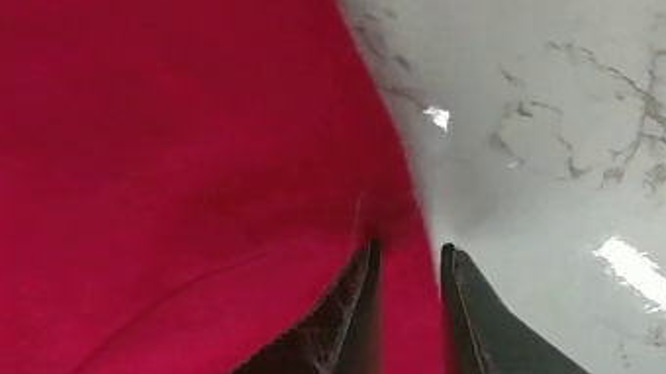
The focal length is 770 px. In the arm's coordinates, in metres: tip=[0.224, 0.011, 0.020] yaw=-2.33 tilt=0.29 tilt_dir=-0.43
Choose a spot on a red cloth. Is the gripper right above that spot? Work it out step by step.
Red cloth: at (98, 151)
Going straight down, the gripper lands at: (414, 235)
Offset right in the picture ≈ -0.060 m
Offset up in the picture ≈ 0.021 m
Picture right, in the arm's axes = (cos(yaw), sin(yaw)) = (cos(-2.33), sin(-2.33)) = (-0.688, -0.725)
Picture up, in the arm's axes = (-sin(yaw), cos(yaw)) = (0.725, -0.688)
Move = offset right × picture right + offset up × picture up = -0.060 × (-0.688, -0.725) + 0.021 × (0.725, -0.688) = (0.057, 0.029) m
Goal = tip + move = (0.224, 0.011) + (0.057, 0.029) = (0.281, 0.040) m
Length of the move = √(0.057² + 0.029²) = 0.064 m
Lined up (within 0.02 m)? 0.064 ≥ 0.02, so no
